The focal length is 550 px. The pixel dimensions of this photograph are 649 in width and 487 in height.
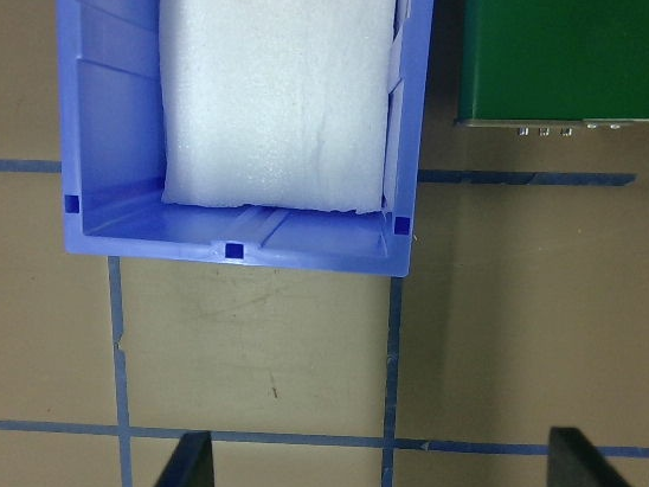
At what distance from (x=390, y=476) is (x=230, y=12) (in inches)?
16.84

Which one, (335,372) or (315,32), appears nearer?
(315,32)

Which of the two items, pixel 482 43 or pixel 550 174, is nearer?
pixel 482 43

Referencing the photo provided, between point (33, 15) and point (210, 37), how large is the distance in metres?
0.16

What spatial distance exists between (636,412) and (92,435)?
508 millimetres

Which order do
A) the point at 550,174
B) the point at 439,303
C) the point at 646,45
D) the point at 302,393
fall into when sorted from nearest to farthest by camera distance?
the point at 646,45 → the point at 550,174 → the point at 439,303 → the point at 302,393

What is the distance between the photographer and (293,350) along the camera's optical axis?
49.8 centimetres

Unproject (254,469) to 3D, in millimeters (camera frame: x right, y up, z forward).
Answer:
(-68, -218, 535)

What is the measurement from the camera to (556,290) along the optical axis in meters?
0.47

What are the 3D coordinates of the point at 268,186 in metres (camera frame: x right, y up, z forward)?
(-0.042, 0.043, 0.419)

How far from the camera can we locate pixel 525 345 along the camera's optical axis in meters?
0.48

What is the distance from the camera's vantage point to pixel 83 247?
34.0cm

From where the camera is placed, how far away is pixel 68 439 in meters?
0.54

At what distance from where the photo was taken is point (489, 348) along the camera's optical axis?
484mm

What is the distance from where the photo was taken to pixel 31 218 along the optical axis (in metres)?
0.48

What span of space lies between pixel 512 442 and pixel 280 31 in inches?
16.07

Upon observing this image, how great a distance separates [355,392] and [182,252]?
242 millimetres

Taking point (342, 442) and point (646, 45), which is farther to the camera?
point (342, 442)

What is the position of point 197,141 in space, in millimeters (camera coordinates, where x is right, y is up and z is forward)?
(-95, 76, 415)

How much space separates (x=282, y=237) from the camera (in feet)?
1.17

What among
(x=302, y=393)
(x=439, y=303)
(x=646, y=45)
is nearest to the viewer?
(x=646, y=45)

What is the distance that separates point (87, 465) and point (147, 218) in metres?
0.30

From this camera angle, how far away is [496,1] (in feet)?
1.12
